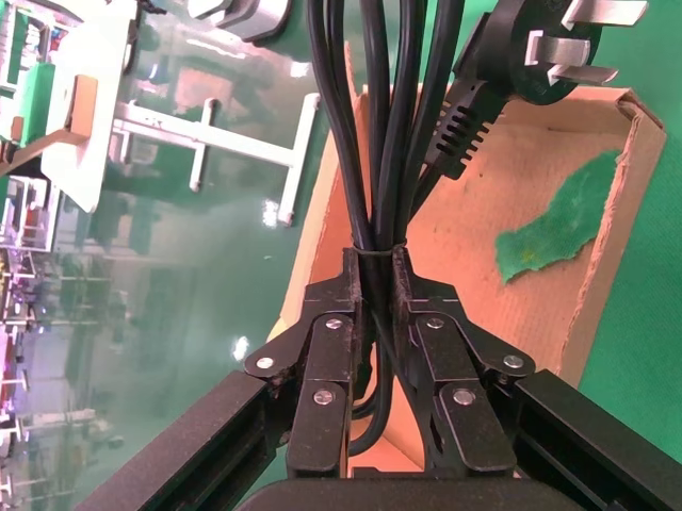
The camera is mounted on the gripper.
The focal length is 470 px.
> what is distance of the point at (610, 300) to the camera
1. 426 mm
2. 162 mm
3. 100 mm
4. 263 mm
4
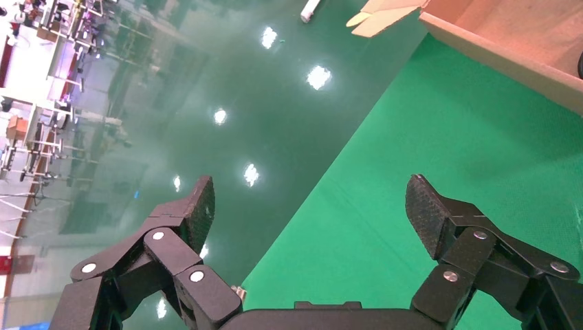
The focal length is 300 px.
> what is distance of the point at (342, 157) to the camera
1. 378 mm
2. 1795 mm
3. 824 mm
1
